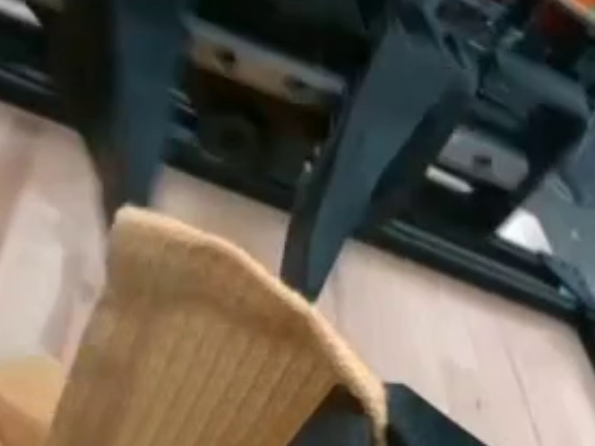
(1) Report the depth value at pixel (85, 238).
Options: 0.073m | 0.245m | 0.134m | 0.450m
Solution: 0.450m
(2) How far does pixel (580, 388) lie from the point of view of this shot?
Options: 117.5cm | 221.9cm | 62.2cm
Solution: 62.2cm
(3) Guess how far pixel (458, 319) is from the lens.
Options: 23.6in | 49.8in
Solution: 23.6in
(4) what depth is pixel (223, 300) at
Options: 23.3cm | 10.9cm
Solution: 10.9cm
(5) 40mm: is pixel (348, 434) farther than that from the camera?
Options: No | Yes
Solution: Yes
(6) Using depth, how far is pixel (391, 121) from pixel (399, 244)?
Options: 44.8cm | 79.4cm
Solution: 44.8cm
